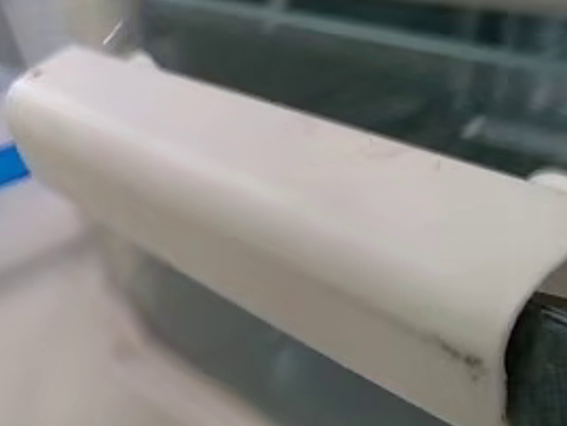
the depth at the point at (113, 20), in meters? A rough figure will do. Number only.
0.24
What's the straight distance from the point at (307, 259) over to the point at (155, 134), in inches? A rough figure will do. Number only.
2
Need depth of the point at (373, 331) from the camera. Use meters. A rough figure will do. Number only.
0.11
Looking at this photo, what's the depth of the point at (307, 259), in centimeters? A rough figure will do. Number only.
11
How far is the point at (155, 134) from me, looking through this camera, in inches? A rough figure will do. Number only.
6
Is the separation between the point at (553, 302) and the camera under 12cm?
yep
